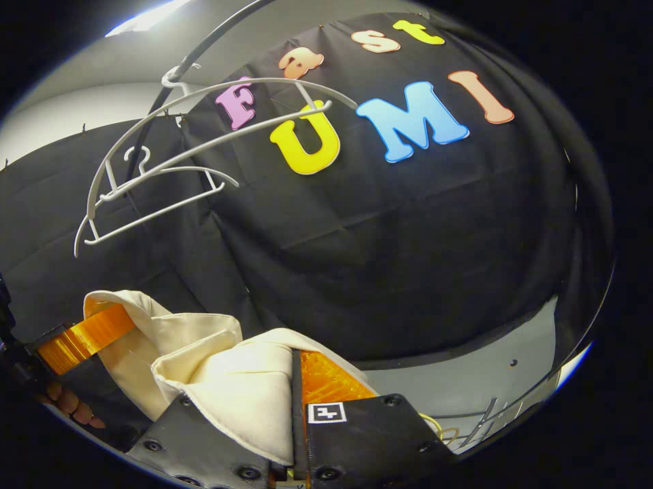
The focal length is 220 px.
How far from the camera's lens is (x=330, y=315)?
96.5cm

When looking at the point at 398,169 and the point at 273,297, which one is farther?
the point at 273,297

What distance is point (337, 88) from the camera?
658 millimetres

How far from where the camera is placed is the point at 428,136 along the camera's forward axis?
0.619 meters

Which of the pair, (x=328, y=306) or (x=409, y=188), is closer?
(x=409, y=188)

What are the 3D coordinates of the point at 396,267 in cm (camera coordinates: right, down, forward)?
(27.9, 9.8, 82.1)

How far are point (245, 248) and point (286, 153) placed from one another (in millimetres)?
547

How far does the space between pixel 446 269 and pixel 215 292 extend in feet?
3.603

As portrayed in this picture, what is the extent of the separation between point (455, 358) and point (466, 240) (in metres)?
0.848

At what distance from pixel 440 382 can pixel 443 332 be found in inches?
14.81

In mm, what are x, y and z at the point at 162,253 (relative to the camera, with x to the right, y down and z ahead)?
(-847, 50, 899)

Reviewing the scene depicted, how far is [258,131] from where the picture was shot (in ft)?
2.739

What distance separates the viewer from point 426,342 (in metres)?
0.910

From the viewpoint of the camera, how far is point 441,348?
94.2 cm

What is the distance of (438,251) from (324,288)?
1.658ft

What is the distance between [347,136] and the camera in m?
0.725

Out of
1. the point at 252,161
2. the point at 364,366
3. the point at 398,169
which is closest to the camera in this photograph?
the point at 398,169

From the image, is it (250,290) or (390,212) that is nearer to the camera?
(390,212)

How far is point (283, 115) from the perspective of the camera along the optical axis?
0.782 metres

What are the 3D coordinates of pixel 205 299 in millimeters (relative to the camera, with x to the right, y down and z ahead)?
(-639, 341, 1005)

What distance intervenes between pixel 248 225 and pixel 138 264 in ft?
2.090

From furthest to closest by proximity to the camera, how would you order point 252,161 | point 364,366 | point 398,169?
point 364,366 > point 252,161 > point 398,169

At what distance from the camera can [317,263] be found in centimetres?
91.1
